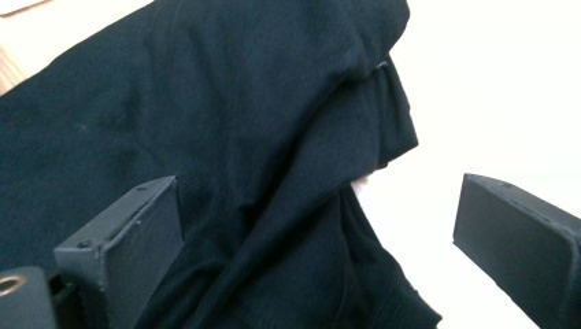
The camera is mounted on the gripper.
am i right that point (376, 118) is further from camera than point (239, 300)
Write 1 for yes and 0 for no.
1
What's the distance from my viewpoint to point (409, 55)? Answer in a sentence.
The camera is 22.7 centimetres from point (409, 55).
Note to self: check how much farther point (241, 41) is from the camera than point (278, 220). Answer in a sentence.
Point (241, 41) sits 2.1 centimetres further back.
What's the distance to the black cloth at (274, 170) from the camera position? Tell me briefly.
About 10.3 centimetres.
How far do you reckon point (409, 55) is from the black cloth at (274, 170)? Tell me briefly.
Roughly 17.9 centimetres in a straight line.
Is point (145, 115) at less than 6 centimetres from the camera? Write 1 for yes and 0 for no.
0
What is the direct line distance between point (376, 118) and point (239, 300)? Answer in a sentence.
They're about 9.0 centimetres apart.
i need the depth for point (89, 111)
Tell me briefly.
13.3 centimetres or so.
